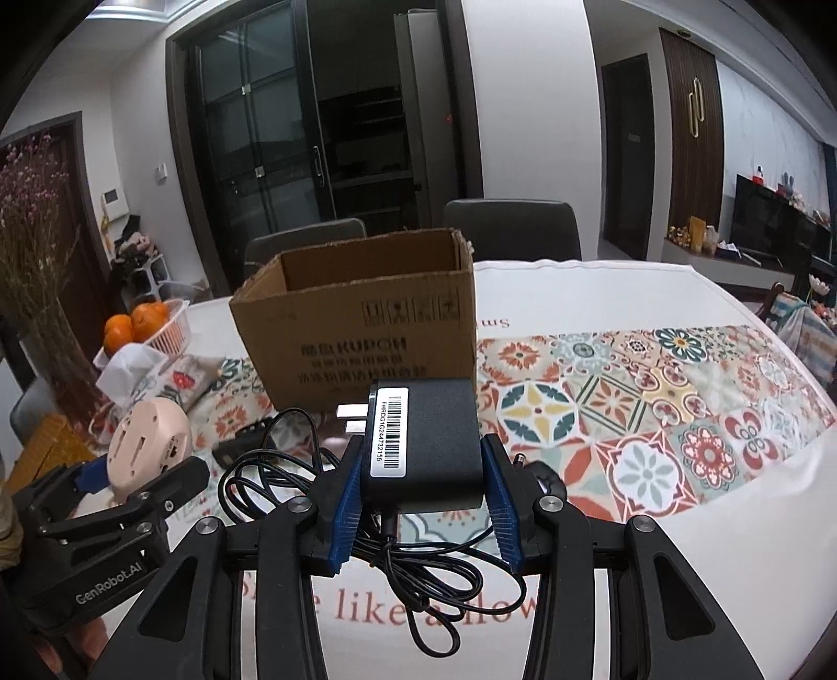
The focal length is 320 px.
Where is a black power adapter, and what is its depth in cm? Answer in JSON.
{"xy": [422, 459], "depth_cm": 10.0}
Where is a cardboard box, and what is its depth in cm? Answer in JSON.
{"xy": [329, 319], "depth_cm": 26.9}
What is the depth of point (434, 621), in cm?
16.9
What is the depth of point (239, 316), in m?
0.266
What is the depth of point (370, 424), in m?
0.111
